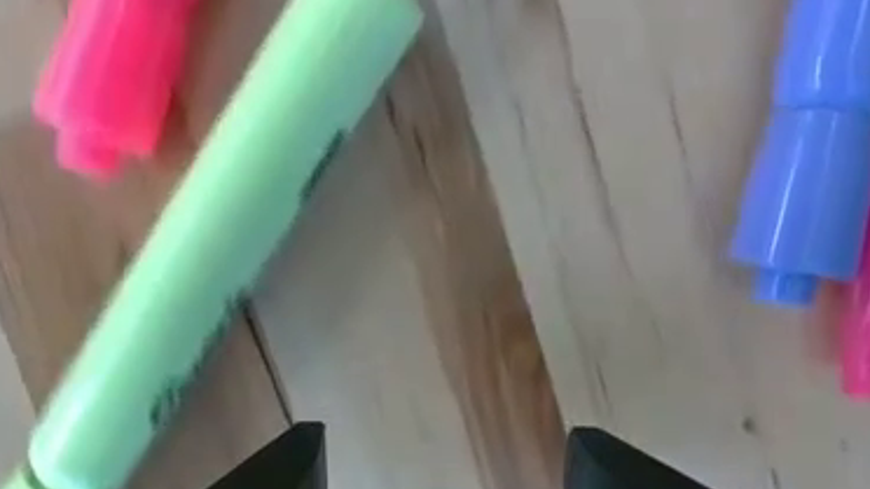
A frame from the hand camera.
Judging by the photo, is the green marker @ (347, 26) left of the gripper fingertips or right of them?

left

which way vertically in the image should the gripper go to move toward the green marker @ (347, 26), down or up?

up

